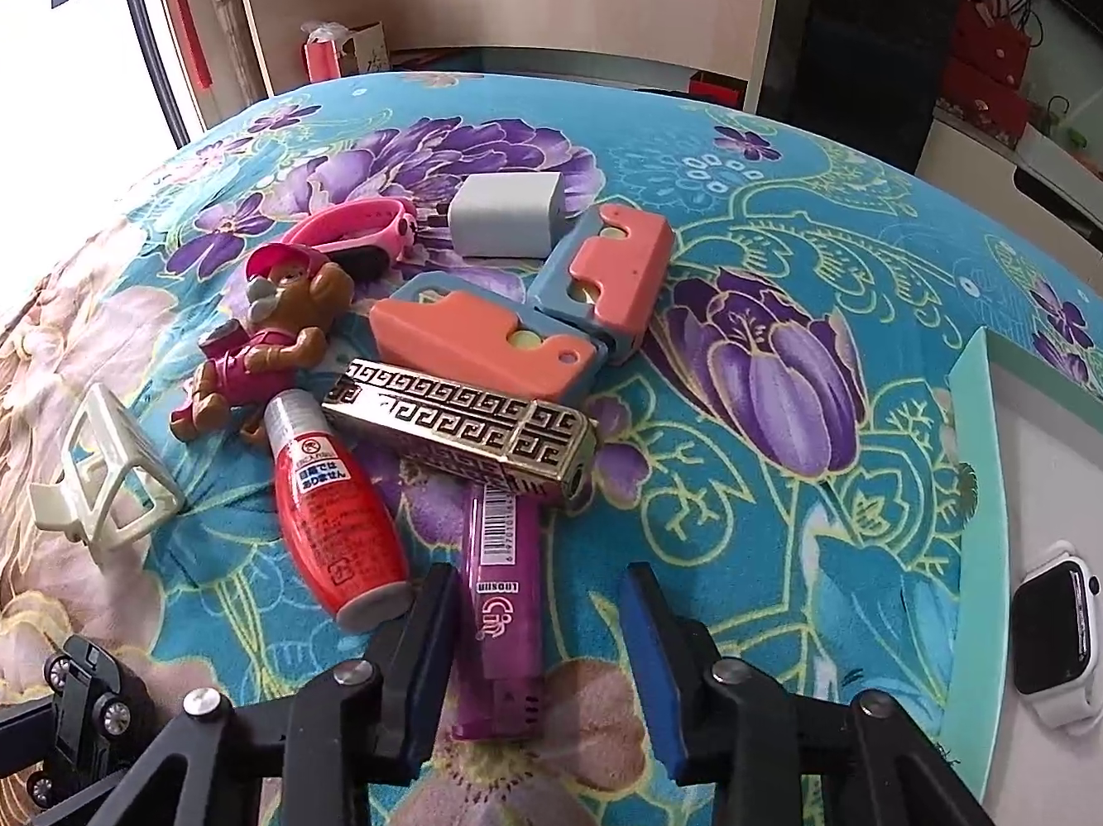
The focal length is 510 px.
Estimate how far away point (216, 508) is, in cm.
13.7
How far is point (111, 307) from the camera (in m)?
0.198
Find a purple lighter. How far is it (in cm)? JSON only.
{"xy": [501, 607], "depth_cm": 11.4}
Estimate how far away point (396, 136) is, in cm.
28.0
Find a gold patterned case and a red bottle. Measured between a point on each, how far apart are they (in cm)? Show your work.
Gold patterned case: at (462, 429), depth ≈ 12.5 cm
Red bottle: at (338, 512), depth ≈ 11.8 cm
Gap in the image plane ≈ 3.7 cm
Depth gap = 12.5 − 11.8 = 0.7 cm
Distance = √(gap in the image plane² + depth gap²) = √(3.7² + 0.7²) = 3.8 cm
